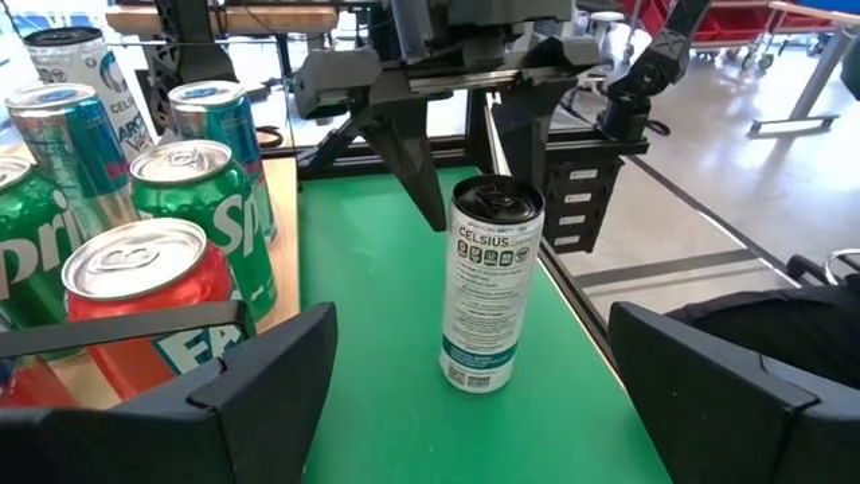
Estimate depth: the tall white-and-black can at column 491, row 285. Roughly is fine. Estimated at 27cm.
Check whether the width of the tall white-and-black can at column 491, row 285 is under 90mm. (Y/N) Y
